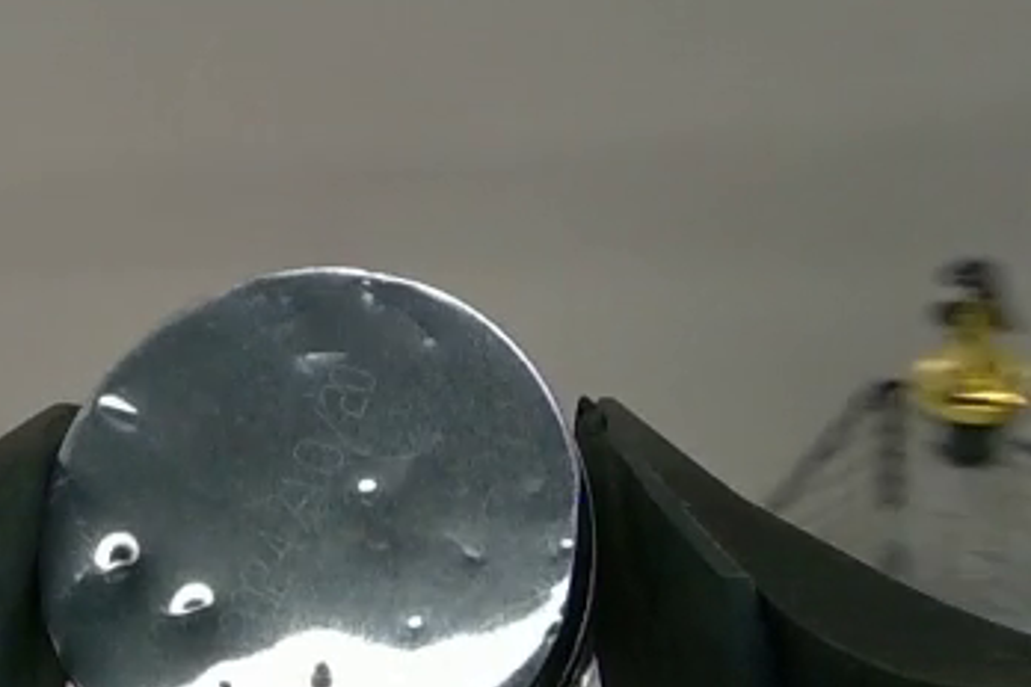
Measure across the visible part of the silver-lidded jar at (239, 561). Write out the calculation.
Physical span ≈ 5.6 cm
Endpoints: (42, 567), (590, 551)
Apparent span = √((590 - 42)² + (567 - 551)²) = 548 px
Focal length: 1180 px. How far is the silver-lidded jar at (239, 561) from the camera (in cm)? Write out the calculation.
Depth = focal length × physical span / apparent span = 1180 × 5.6 / 548 = 12.1 cm
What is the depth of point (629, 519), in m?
0.117
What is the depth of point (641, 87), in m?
0.579
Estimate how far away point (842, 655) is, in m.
0.068
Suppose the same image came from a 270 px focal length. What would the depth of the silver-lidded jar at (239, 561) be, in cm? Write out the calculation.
Depth = focal length × physical span / apparent span = 270 × 5.6 / 548 = 2.8 cm
